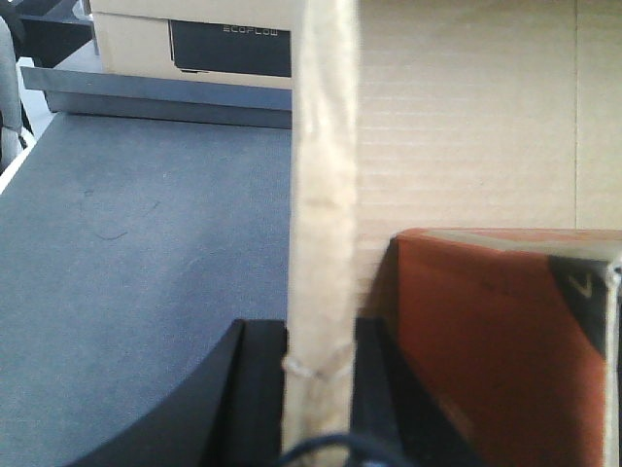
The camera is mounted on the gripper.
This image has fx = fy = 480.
How far away does the reddish-brown carton near (497,331) sit from the point where this was shot?
(a) 14 cm
(b) 7 cm
(a)
Determine whether the beige printed carton near (194,39) is positioned at a distance of less than 100 cm from the camera.
(a) No
(b) Yes
(b)
Is point (142,45) more in the foreground than point (200,379)?
(a) Yes
(b) No
(b)
Compute the depth of point (551,134) in camera coordinates.
(a) 14 cm
(b) 27 cm
(c) 7 cm
(b)
How far from the camera would you say point (535,425) is?
(a) 12 cm
(b) 27 cm
(c) 6 cm
(a)
the depth at point (99,179)?
(a) 71 cm
(b) 136 cm
(a)
